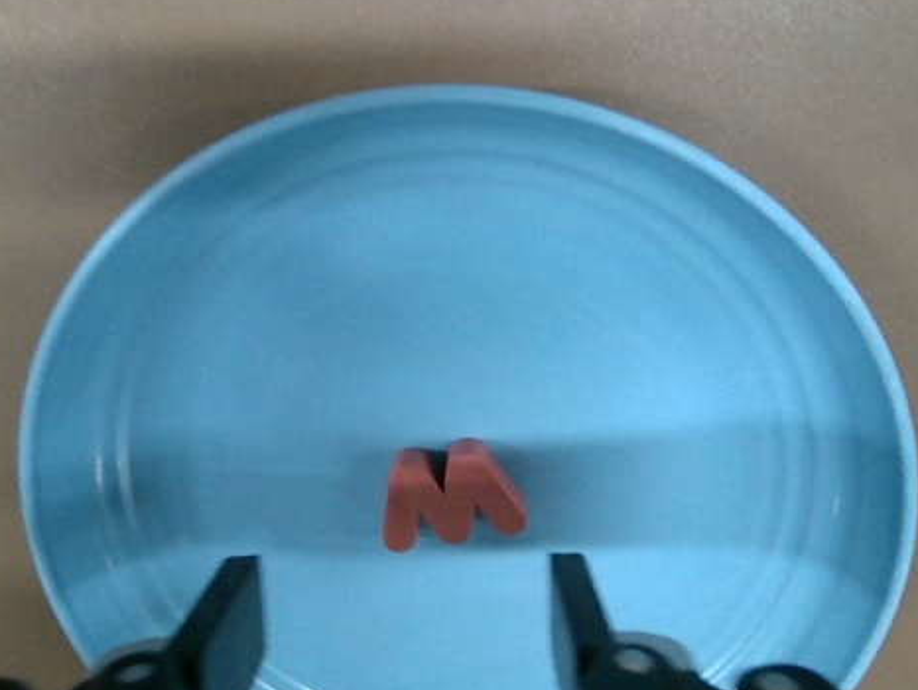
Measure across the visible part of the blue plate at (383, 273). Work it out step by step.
Physical span ≈ 18.6 cm
Edge pixels: (22, 431), (911, 431)
Apparent span = 911 - 22 = 889 px
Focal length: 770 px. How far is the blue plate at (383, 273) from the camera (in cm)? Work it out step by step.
Depth = focal length × physical span / apparent span = 770 × 18.6 / 889 = 16.1 cm
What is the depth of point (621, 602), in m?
0.192
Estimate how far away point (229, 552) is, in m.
0.194
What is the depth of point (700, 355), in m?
0.169
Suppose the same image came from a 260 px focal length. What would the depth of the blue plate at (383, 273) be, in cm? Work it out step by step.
Depth = focal length × physical span / apparent span = 260 × 18.6 / 889 = 5.4 cm
